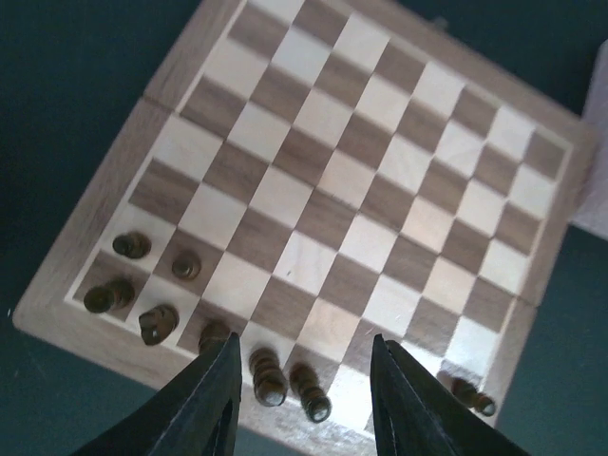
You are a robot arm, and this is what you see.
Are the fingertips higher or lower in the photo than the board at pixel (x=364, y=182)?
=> lower
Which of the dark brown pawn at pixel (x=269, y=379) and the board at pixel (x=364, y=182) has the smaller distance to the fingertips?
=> the dark brown pawn
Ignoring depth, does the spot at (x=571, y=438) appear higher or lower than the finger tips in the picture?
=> lower
